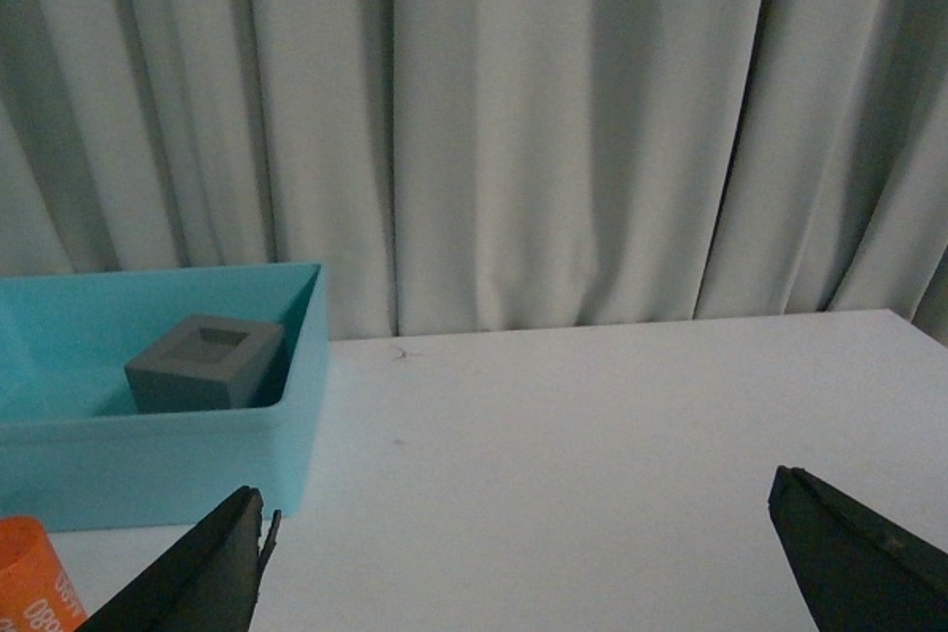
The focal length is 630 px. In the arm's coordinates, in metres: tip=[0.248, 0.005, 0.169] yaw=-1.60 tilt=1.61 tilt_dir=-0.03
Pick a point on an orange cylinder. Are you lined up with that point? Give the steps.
Orange cylinder: at (11, 589)
Going straight down, the gripper lands: below the picture
Offset right in the picture ≈ -0.243 m
Offset up in the picture ≈ 0.155 m
Picture right, in the arm's axes = (cos(yaw), sin(yaw)) = (cos(-1.60), sin(-1.60)) = (-0.029, -1.000)
Picture up, in the arm's axes = (-sin(yaw), cos(yaw)) = (1.000, -0.029)
Move = offset right × picture right + offset up × picture up = -0.243 × (-0.029, -1.000) + 0.155 × (1.000, -0.029) = (0.162, 0.239) m
Target = tip + move = (0.248, 0.005) + (0.162, 0.239) = (0.410, 0.244) m
Length of the move = √(0.162² + 0.239²) = 0.289 m
Lined up (within 0.02 m)? 0.289 ≥ 0.02, so no
